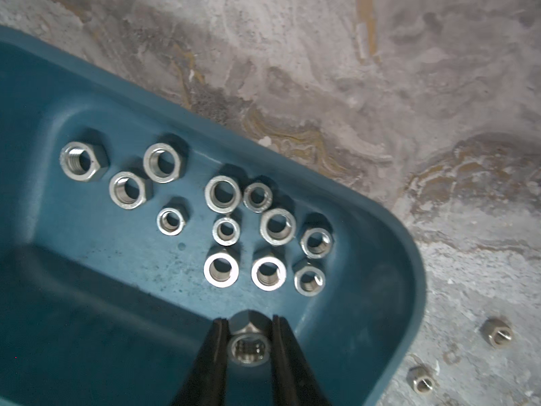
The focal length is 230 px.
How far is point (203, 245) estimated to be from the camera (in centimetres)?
16.3

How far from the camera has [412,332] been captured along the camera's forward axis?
0.119 meters

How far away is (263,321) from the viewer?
0.286ft

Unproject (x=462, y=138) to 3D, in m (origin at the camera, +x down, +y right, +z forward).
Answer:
(-0.041, 0.128, 0.164)

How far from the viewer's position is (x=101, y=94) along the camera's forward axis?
0.137m

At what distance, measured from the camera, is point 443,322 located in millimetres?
190

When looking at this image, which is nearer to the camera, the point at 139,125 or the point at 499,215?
the point at 139,125

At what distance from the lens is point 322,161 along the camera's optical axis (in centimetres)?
16.0

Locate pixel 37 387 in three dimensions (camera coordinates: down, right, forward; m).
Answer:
(0.083, -0.113, 0.101)

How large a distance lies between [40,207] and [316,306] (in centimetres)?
21.3

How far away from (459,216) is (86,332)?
0.260 metres

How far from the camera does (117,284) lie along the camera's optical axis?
0.161 metres

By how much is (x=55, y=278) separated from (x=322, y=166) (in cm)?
20.1

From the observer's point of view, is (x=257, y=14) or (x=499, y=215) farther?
(x=499, y=215)

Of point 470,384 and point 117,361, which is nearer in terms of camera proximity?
point 117,361

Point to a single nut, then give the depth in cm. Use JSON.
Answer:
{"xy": [248, 346], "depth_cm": 8.4}

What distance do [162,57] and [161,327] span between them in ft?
0.565

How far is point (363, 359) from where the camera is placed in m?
0.136
